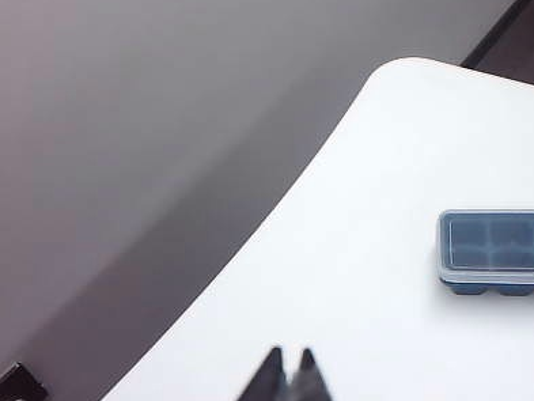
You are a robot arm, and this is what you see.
From the fingertips, how far forward (along the gripper axis) is the tray at (514, 287)?
275 millimetres

Tell me the sideways distance I'd have to cover to line up with the tray at (514, 287).
Right by 128 millimetres

